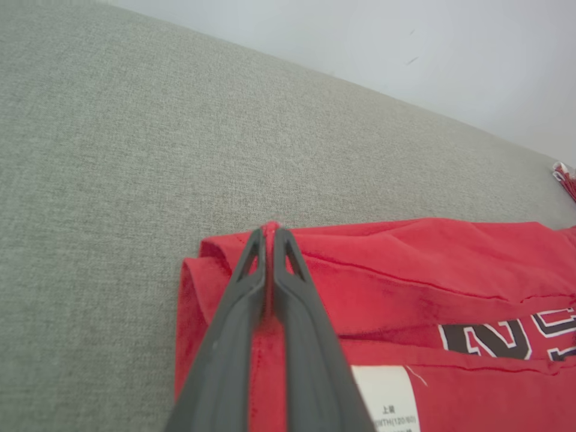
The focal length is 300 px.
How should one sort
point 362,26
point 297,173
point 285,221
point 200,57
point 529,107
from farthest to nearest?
point 529,107, point 362,26, point 200,57, point 297,173, point 285,221

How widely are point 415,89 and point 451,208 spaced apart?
0.382m

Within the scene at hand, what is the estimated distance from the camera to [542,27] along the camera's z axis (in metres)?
0.466

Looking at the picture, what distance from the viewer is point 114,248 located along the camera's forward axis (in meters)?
0.120

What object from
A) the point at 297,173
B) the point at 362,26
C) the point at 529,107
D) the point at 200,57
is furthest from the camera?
the point at 529,107

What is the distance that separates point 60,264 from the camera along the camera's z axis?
10.8 centimetres

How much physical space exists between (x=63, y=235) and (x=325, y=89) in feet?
0.811

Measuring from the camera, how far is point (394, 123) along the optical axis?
294mm

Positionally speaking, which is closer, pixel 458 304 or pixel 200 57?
pixel 458 304

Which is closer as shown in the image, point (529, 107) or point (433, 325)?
point (433, 325)

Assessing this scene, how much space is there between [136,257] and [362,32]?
46.4 centimetres

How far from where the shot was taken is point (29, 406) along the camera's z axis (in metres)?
0.086

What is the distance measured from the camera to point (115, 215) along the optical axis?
0.414ft

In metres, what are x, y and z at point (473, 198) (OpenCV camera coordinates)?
(0.162, -0.015, 0.266)

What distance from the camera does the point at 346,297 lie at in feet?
0.436

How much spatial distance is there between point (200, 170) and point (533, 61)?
2.126 feet

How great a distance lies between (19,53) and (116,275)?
16.0cm

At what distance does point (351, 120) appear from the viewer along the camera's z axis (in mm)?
258

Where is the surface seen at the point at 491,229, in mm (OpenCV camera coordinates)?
(148, 10, 222)

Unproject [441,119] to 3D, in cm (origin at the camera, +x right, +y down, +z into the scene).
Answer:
(19.2, -12.2, 37.4)

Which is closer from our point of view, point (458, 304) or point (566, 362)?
point (458, 304)

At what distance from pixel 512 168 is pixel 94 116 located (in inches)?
17.12

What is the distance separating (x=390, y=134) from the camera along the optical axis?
27.2 cm
